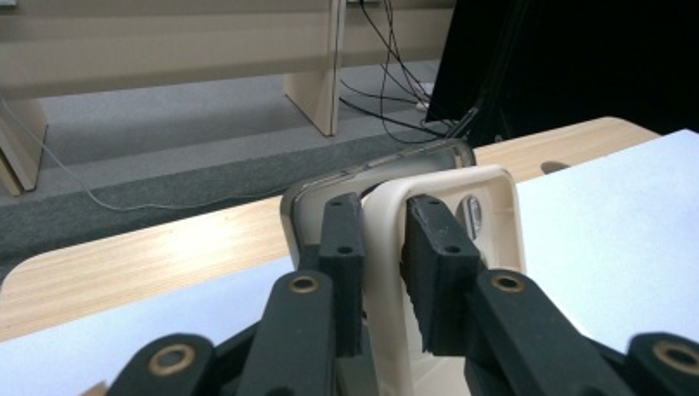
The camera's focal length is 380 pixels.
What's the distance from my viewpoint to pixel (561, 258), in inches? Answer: I'd estimate 12.0 in.
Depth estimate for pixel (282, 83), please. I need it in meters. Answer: 2.180 m from the camera.
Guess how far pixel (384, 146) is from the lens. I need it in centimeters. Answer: The depth is 176.5 cm.
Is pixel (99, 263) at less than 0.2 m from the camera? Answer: Nope
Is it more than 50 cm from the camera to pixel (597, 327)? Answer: Nope
